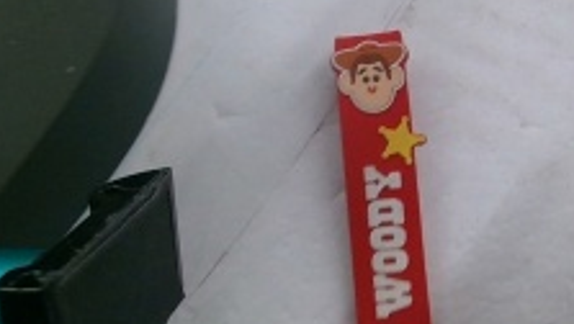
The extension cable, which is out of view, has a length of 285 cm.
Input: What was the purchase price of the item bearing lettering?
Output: The purchase price cannot be determined from the photo.
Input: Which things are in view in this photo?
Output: In view are a red item with the word "WOODY", a cartoon face and a yellow star, a white surface, a black angular part at the lower left, and a dark curved object at the upper left.
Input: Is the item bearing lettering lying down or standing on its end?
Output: It is lying down on the surface.
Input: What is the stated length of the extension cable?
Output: 285 cm
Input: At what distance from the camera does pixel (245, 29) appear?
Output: 15.2 cm.
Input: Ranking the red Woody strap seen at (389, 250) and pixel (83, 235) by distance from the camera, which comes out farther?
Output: The red Woody strap seen at (389, 250).
